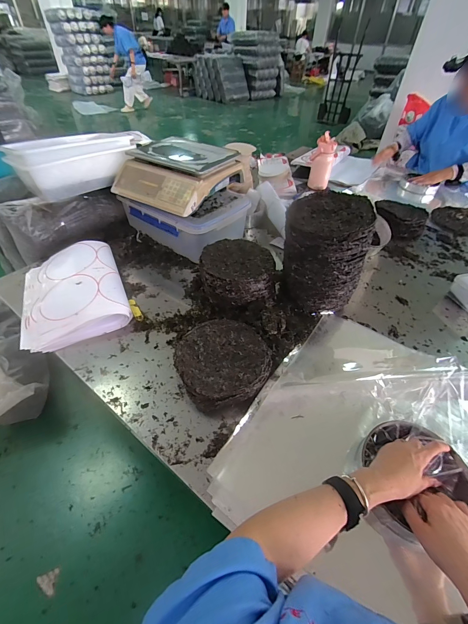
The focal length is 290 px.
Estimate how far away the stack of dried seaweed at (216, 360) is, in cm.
67.0
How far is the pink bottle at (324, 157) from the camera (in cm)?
144.2
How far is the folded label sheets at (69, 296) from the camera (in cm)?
82.0
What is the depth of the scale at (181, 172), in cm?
97.0
